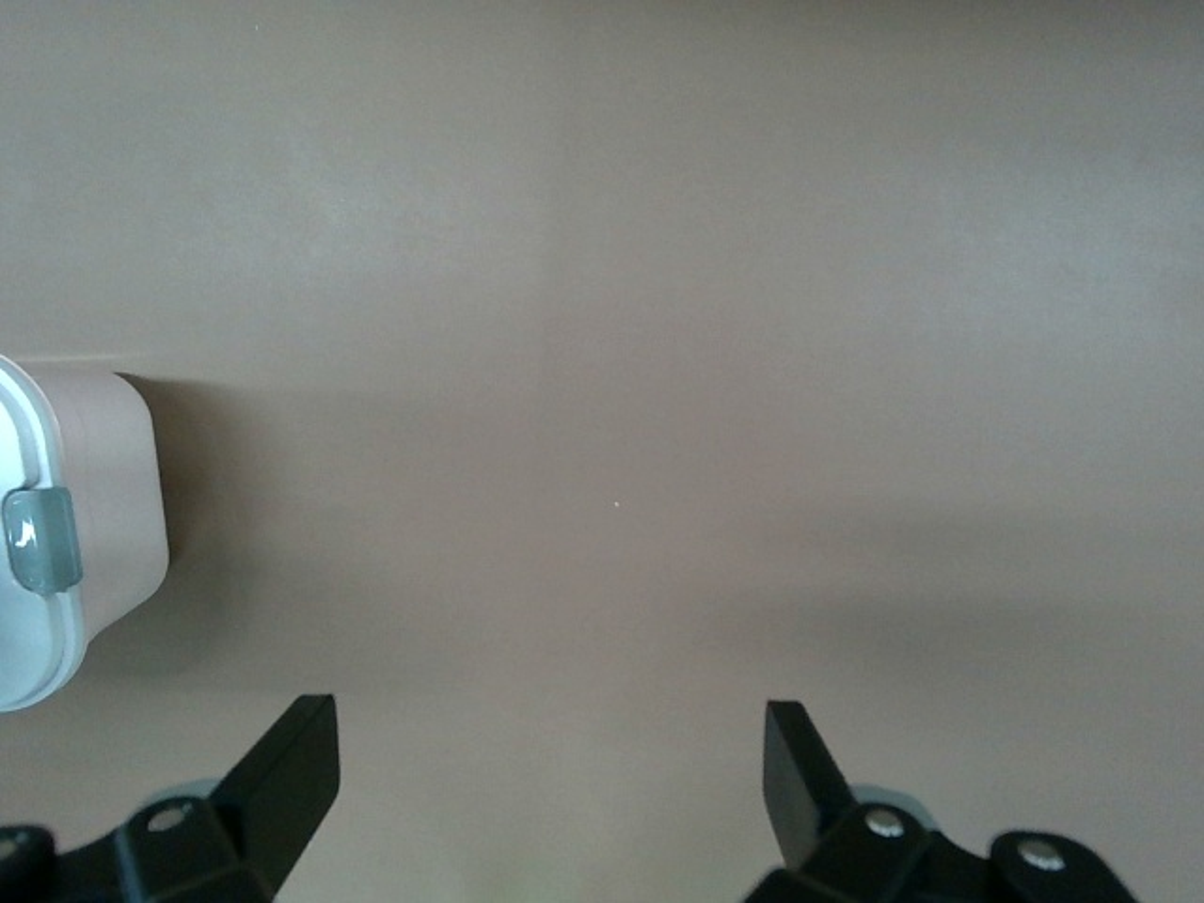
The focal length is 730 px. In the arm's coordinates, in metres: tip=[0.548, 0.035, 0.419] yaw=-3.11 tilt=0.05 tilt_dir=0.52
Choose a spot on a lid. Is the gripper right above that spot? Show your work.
Lid: pixel (44, 640)
Spot straight below the gripper: (610, 456)
Offset right in the picture ≈ -0.350 m
Offset up in the picture ≈ -0.090 m
Picture right, in the arm's axes = (cos(yaw), sin(yaw)) = (cos(-3.11), sin(-3.11)) = (-1.000, -0.032)
Picture up, in the arm's axes = (-sin(yaw), cos(yaw)) = (0.032, -1.000)
Move = offset right × picture right + offset up × picture up = -0.350 × (-1.000, -0.032) + (-0.090) × (0.032, -1.000) = (0.347, 0.101) m
Target = tip + move = (0.548, 0.035) + (0.347, 0.101) = (0.895, 0.136) m
Distance to move = √(0.347² + 0.101²) = 0.361 m
Lined up (within 0.02 m)? 0.361 ≥ 0.02, so no
